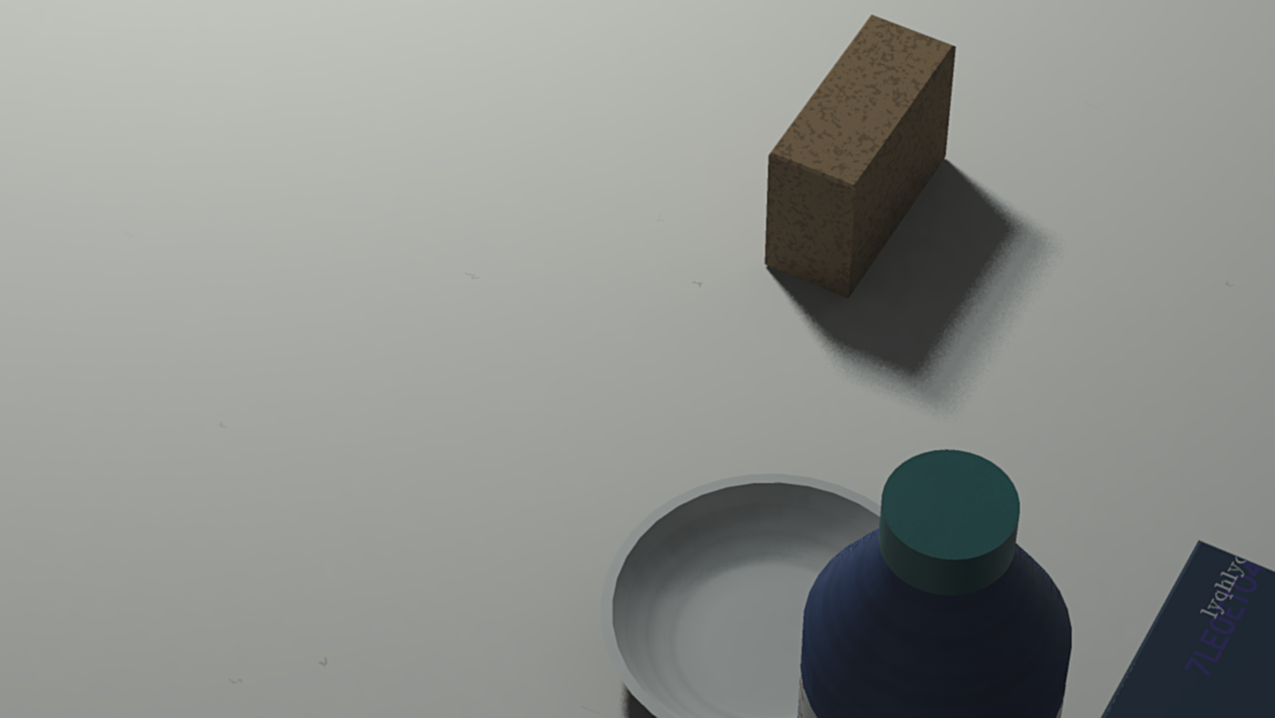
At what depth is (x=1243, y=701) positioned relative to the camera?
2.137 feet

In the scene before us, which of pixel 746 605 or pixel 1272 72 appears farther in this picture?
pixel 1272 72

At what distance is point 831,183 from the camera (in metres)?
0.936

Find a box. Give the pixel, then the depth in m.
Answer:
(858, 155), 0.941 m

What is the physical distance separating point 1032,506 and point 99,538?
10.01 inches

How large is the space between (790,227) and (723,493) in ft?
0.310

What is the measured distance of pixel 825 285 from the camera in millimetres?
970

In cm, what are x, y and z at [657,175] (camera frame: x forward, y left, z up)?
(100.1, -0.6, 5.4)

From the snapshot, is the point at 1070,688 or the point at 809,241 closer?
the point at 1070,688

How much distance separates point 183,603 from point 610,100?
8.59 inches

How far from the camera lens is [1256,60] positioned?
1.030 meters

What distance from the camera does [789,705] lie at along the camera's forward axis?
2.871 feet

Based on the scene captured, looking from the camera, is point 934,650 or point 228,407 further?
point 228,407

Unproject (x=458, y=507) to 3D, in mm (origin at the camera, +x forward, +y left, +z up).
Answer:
(922, 49, -41)

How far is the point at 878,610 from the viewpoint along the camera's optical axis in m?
0.742

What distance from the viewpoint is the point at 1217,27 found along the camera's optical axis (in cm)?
103.9

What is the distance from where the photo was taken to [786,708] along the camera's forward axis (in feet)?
2.869

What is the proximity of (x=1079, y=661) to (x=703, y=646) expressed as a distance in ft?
0.325
